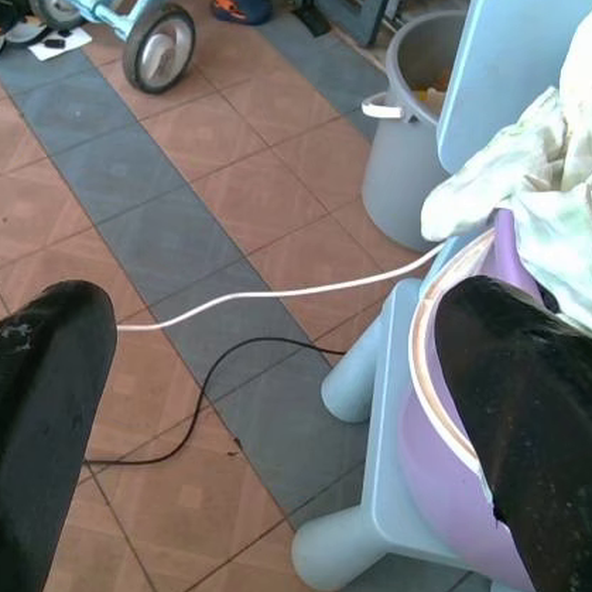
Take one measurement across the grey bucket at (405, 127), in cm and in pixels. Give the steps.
True span ≈ 36.4 cm
Edge pixels: (393, 239), (418, 18)
Apparent span = √((418 − 393)² + (239 − 18)²) = 222 px
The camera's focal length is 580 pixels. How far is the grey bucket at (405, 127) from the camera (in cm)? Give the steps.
Depth = focal length × true span / apparent span = 580 × 36.4 / 222 = 95.1 cm
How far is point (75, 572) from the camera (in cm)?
74.4
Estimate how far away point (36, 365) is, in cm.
6.8
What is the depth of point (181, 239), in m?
1.016
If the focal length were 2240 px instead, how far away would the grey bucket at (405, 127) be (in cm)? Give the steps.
Depth = focal length × true span / apparent span = 2240 × 36.4 / 222 = 367.3 cm
